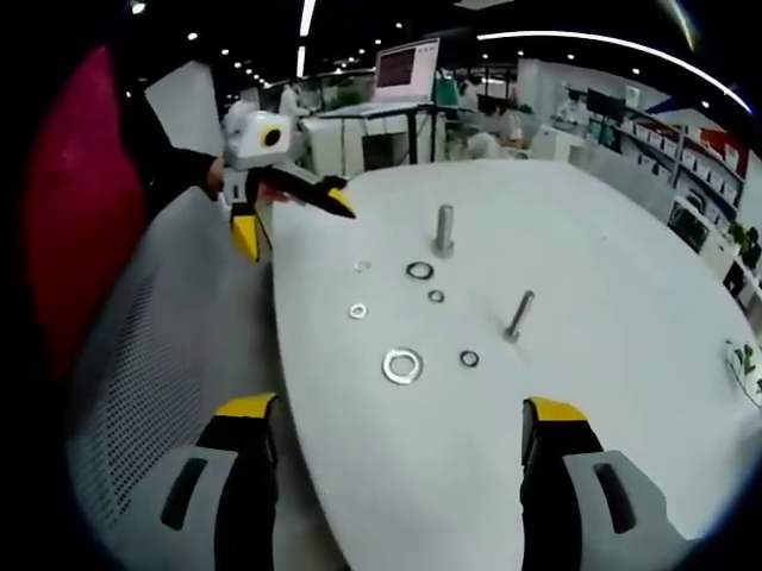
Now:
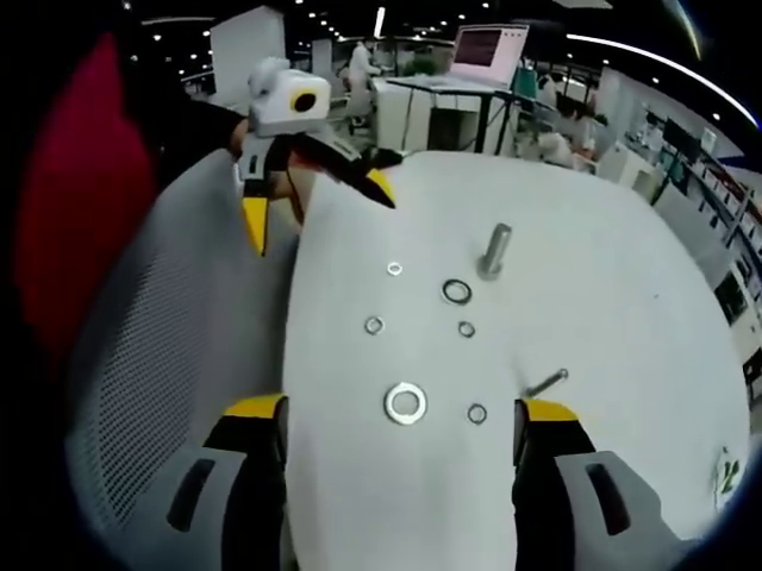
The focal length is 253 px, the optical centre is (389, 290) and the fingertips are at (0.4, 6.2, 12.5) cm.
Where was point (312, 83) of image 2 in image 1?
[277, 120]
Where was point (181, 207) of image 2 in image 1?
[172, 232]
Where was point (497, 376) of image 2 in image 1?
[475, 325]
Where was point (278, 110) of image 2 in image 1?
[251, 145]
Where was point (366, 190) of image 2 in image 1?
[328, 207]
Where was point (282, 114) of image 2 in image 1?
[255, 149]
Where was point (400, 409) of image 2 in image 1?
[398, 370]
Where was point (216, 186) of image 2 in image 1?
[196, 216]
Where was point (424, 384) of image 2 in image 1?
[415, 347]
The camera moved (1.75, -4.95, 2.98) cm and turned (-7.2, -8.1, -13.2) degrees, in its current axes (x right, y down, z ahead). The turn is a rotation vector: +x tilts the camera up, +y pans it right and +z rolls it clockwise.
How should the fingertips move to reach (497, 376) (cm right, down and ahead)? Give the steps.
Match in image 1: (475, 325)
Lens distortion: too large to triangulate
Depth by eye ≈ 20.8 cm
Right of the camera ≈ 9.9 cm
Down from the camera ≈ 7.9 cm
From the fingertips = (right, down, depth) − fingertips = (9.9, 7.9, 20.8) − (0.4, 6.2, 12.5) = (9.5, 1.7, 8.3) cm
Between the fingers? no
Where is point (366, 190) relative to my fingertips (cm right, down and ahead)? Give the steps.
Match in image 1: (328, 207)
Lens distortion: too large to triangulate
Depth by eye ≈ 25.3 cm
Right of the camera ≈ -2.5 cm
Down from the camera ≈ -10.6 cm
From the fingertips = (right, down, depth) − fingertips = (-2.5, -10.6, 25.3) − (0.4, 6.2, 12.5) = (-2.9, -16.8, 12.8) cm
Between the fingers? no
